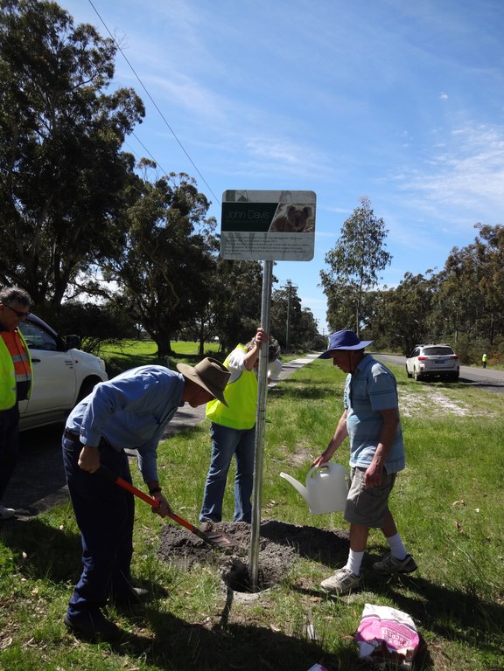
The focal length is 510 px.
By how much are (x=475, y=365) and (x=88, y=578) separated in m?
50.3

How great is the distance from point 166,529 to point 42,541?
3.17ft

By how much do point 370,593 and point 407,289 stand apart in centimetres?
6737

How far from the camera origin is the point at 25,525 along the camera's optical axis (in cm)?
411

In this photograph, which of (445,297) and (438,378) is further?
(445,297)

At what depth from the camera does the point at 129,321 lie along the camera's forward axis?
20000 mm

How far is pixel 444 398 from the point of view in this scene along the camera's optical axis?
15750mm

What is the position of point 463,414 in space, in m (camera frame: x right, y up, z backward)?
(5.08, -1.90, -12.15)

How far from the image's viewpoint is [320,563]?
12.4 feet

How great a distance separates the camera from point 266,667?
263 centimetres

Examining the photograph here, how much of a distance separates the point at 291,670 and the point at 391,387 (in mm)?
1724

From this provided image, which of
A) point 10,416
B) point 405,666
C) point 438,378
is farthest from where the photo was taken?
point 438,378

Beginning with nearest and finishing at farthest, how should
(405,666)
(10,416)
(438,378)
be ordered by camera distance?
1. (405,666)
2. (10,416)
3. (438,378)

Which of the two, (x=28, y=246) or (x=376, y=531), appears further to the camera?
(x=28, y=246)

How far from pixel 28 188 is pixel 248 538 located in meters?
15.7

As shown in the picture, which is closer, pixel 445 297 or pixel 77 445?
pixel 77 445

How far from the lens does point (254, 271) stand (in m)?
41.0

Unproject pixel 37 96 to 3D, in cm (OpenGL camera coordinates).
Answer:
(-703, 784, -1655)

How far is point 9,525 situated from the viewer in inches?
163

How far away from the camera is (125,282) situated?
28.5m

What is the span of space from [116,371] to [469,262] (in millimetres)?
41904

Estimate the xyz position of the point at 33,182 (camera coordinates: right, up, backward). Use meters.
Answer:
(-7.08, 4.98, -16.38)

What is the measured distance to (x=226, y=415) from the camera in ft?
13.8
